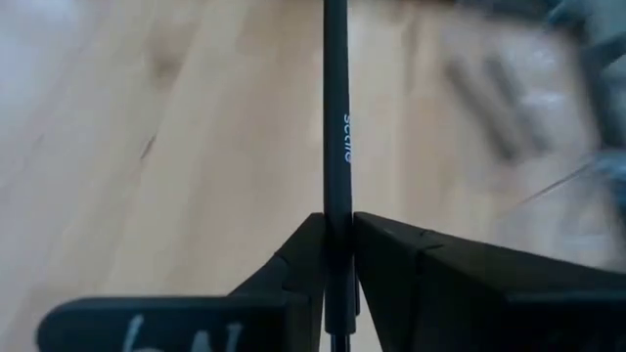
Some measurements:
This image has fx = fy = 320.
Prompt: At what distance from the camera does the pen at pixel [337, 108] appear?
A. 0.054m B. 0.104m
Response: B. 0.104m

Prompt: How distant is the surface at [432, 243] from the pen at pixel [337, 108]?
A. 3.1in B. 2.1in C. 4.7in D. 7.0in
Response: B. 2.1in

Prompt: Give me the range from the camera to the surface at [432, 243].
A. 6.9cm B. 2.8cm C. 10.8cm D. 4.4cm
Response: A. 6.9cm

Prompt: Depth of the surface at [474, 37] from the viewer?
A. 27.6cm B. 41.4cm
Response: B. 41.4cm

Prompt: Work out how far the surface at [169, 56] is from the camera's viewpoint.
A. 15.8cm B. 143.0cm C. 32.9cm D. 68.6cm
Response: C. 32.9cm

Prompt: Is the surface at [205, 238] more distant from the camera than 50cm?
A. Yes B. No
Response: B. No

